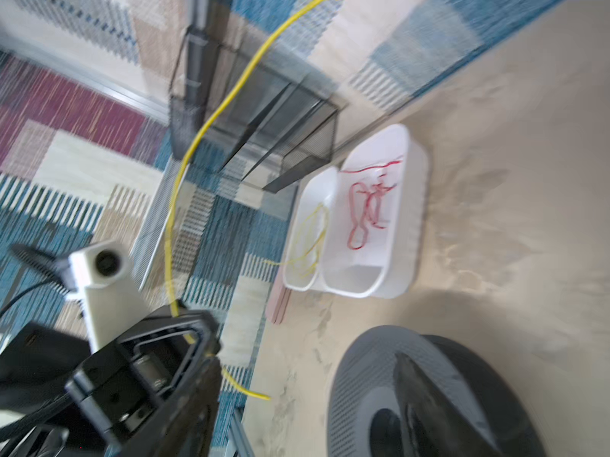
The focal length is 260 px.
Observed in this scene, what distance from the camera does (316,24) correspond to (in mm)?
424

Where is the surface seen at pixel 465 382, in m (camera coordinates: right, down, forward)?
(0.123, 0.111, 0.198)

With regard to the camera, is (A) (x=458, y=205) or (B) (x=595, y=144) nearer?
(B) (x=595, y=144)

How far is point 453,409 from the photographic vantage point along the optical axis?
6.8cm

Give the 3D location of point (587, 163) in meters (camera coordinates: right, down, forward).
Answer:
(0.248, -0.053, 0.223)

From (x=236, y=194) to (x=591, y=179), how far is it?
2.618 ft

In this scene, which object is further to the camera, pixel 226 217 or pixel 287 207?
pixel 287 207

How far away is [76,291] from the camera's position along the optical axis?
210mm

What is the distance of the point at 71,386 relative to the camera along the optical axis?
183mm

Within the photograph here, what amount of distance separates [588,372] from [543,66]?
287mm

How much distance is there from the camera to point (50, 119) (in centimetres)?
66.3

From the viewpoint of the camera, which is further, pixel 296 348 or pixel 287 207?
pixel 287 207

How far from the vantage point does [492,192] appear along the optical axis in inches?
11.36

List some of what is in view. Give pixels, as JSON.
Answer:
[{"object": "tangled red cord", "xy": [365, 210]}]

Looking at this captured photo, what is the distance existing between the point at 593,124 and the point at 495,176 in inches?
3.24

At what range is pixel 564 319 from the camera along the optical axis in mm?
207

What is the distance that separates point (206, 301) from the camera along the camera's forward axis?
788 mm

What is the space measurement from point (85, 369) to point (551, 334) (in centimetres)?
35.9
